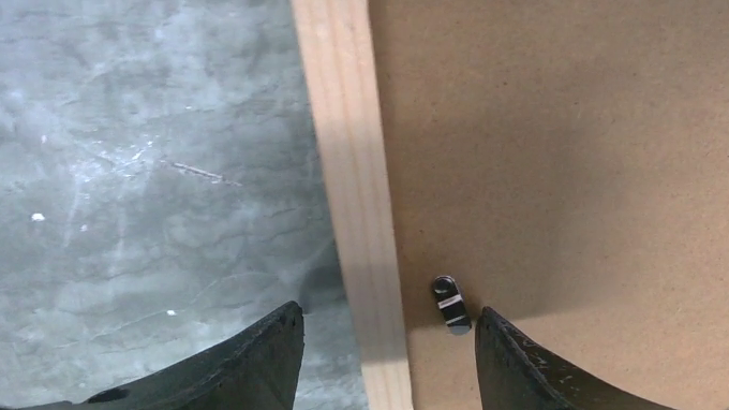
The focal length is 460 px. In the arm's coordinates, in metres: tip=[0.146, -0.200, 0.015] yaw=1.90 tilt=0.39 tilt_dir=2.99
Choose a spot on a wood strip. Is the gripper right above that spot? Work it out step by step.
Wood strip: at (331, 18)
Going straight down, the gripper lands at: (389, 312)
Error right in the image ~ -0.012 m
Error up in the image ~ 0.085 m
Image right, in the arm's axes = (cos(yaw), sin(yaw)) = (cos(1.90), sin(1.90)) = (-0.323, 0.946)
Image up, in the arm's axes = (-sin(yaw), cos(yaw)) = (-0.946, -0.323)
Move = error right * image right + error up * image up = -0.012 * (-0.323, 0.946) + 0.085 * (-0.946, -0.323) = (-0.077, -0.039) m
Target = tip + move = (0.146, -0.200) + (-0.077, -0.039) = (0.069, -0.239) m
Length of the move = sqrt((-0.077)**2 + (-0.039)**2) = 0.086 m
Lined up (within 0.02 m)? 0.086 >= 0.02, so no
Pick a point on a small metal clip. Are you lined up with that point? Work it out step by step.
Small metal clip: at (445, 288)
Going straight down, the gripper lands at: (389, 312)
Error right in the image ~ 0.018 m
Error up in the image ~ 0.009 m
Image right, in the arm's axes = (cos(yaw), sin(yaw)) = (cos(1.90), sin(1.90)) = (-0.323, 0.946)
Image up, in the arm's axes = (-sin(yaw), cos(yaw)) = (-0.946, -0.323)
Move = error right * image right + error up * image up = 0.018 * (-0.323, 0.946) + 0.009 * (-0.946, -0.323) = (-0.014, 0.014) m
Target = tip + move = (0.146, -0.200) + (-0.014, 0.014) = (0.132, -0.186) m
Length of the move = sqrt((-0.014)**2 + 0.014**2) = 0.01980 m
Lined up (within 0.02 m)? 0.01980 < 0.02, so yes
